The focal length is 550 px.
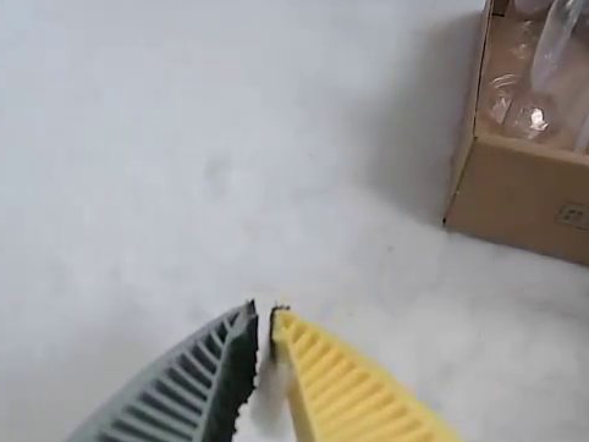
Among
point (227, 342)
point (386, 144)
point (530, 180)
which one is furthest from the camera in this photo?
point (386, 144)

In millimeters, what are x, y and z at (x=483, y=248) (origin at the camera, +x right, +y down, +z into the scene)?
(73, 11, 213)

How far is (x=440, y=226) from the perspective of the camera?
219 millimetres

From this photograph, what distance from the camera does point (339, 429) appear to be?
9.3 centimetres

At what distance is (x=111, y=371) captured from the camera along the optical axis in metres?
0.19

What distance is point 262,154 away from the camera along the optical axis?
245 mm

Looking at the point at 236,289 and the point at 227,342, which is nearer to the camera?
the point at 227,342

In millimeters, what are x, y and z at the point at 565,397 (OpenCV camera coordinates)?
(88, 57, 181)

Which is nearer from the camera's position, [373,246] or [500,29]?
[373,246]

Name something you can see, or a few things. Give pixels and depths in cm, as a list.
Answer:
- box (544,199): 19.2 cm

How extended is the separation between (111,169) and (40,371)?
90 mm

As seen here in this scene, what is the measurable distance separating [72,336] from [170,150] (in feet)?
0.30

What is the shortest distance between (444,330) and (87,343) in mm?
127

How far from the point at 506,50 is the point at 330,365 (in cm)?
22.1

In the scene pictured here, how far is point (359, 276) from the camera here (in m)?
0.21

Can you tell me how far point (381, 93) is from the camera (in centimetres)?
26.3

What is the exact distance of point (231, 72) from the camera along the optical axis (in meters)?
0.28

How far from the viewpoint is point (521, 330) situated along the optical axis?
0.636 ft
